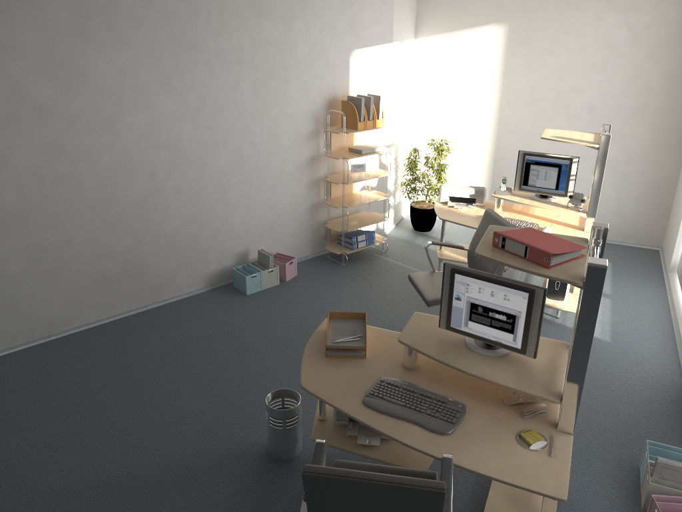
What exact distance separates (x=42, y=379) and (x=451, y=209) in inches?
146

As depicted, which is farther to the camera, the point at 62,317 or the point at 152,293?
the point at 152,293

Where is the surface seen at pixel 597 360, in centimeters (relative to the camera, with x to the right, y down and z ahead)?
(198, 80, 455)

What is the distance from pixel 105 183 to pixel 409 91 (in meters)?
3.78

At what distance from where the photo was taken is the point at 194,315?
5151 millimetres

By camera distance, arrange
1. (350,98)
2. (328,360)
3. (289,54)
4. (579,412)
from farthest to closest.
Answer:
(350,98), (289,54), (579,412), (328,360)

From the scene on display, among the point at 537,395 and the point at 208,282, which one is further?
the point at 208,282

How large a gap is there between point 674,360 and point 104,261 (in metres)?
4.60

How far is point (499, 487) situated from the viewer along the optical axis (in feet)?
10.4

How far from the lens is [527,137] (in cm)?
676

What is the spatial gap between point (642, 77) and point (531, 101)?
111cm

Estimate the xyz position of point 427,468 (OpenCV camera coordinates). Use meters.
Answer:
(0.45, 1.11, 3.09)

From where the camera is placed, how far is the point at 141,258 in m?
5.09

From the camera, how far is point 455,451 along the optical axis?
8.40ft

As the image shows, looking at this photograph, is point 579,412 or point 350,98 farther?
point 350,98

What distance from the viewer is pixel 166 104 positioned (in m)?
4.82

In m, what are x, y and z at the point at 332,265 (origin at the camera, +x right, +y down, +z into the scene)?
(-0.09, 0.09, 6.17)

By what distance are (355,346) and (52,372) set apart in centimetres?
252

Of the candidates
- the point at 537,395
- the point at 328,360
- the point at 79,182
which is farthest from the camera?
the point at 79,182

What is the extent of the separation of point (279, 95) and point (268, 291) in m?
1.83

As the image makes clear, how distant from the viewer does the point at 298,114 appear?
569 cm

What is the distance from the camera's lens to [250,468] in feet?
11.4

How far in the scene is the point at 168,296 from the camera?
5.38 metres
